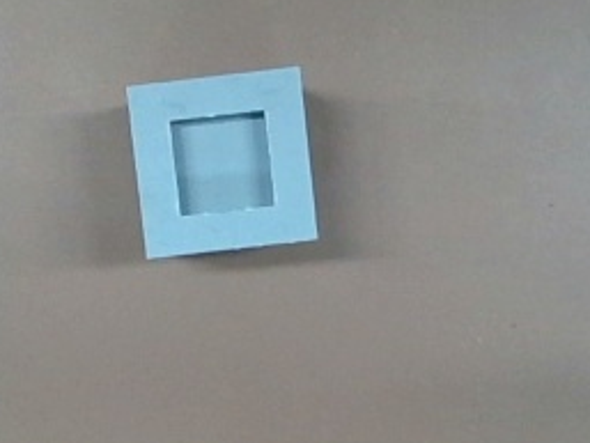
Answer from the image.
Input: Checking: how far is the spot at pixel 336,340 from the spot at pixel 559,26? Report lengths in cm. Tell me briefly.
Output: Close to 23 centimetres.
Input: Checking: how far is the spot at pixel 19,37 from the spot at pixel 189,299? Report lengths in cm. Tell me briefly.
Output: Close to 19 centimetres.
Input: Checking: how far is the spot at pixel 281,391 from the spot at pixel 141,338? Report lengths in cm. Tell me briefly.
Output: Close to 9 centimetres.
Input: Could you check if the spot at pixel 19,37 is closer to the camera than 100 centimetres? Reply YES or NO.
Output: YES
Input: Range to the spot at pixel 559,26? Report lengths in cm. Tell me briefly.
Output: 56 centimetres from the camera.
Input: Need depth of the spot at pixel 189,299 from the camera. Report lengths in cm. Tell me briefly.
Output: The camera is 54 centimetres from the spot at pixel 189,299.
